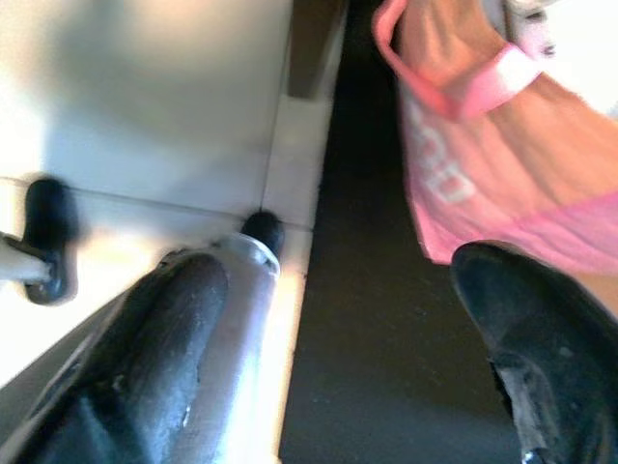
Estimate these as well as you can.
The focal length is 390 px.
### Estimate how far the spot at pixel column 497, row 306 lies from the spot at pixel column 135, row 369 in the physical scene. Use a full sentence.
The direct distance between the spot at pixel column 135, row 369 and the spot at pixel column 497, row 306 works out to 72 millimeters.

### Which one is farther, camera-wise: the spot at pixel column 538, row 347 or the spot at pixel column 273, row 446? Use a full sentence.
Between the spot at pixel column 273, row 446 and the spot at pixel column 538, row 347, the one that lies farther from the camera is the spot at pixel column 273, row 446.

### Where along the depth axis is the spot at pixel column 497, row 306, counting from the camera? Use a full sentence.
The spot at pixel column 497, row 306 is at a depth of 85 millimeters.

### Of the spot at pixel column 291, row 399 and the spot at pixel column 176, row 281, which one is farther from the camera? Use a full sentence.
Between the spot at pixel column 176, row 281 and the spot at pixel column 291, row 399, the greater distance from the camera belongs to the spot at pixel column 291, row 399.

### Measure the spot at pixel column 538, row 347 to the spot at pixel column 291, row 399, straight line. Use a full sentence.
The direct distance between the spot at pixel column 538, row 347 and the spot at pixel column 291, row 399 works out to 607 millimeters.

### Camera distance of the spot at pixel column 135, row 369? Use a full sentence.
In this image, the depth of the spot at pixel column 135, row 369 is roughly 61 millimeters.

